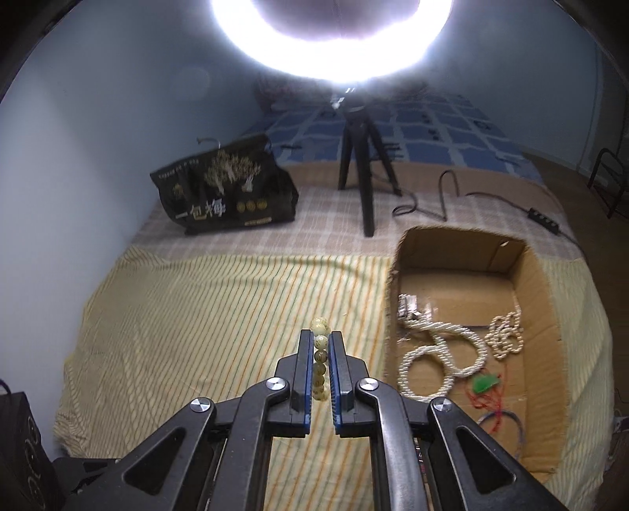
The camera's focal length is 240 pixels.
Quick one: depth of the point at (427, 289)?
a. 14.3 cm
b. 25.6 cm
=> b
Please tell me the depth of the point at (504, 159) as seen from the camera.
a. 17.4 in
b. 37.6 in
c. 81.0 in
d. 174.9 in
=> a
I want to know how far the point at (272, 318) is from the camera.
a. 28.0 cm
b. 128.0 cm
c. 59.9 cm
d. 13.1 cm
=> a
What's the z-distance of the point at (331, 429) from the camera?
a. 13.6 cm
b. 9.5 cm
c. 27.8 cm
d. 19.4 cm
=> d
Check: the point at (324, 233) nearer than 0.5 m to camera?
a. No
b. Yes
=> b
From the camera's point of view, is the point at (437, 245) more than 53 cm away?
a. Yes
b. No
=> b
